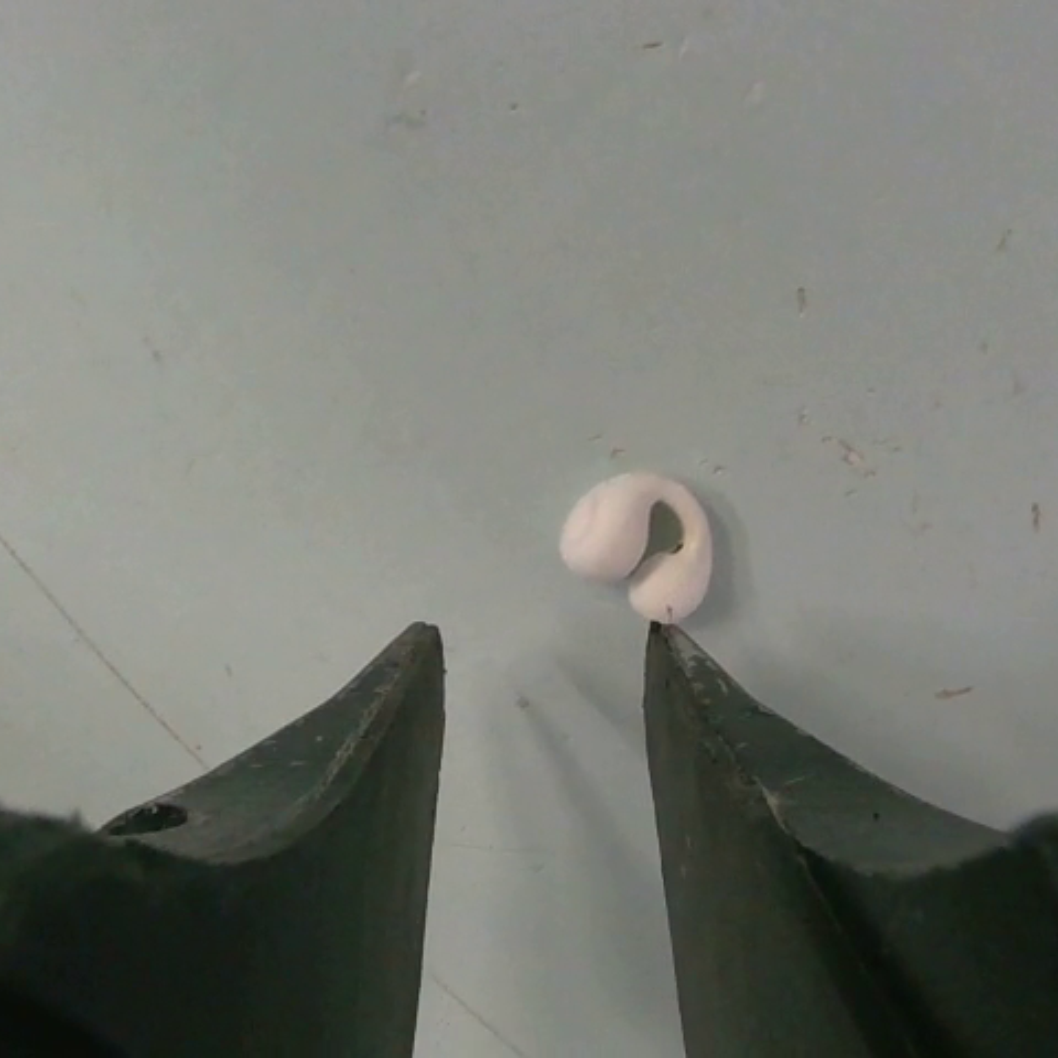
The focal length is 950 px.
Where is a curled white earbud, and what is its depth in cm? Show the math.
Location: (605, 527)
Edge pixels: (582, 498), (708, 579)
Apparent span = √((708 - 582)² + (579 - 498)²) = 150 px
Physical span ≈ 2.8 cm
Distance = focal length × physical span / apparent span = 950 × 2.8 / 150 = 17.7 cm
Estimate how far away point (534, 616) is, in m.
0.17
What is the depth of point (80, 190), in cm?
14.5
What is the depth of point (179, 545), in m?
0.16
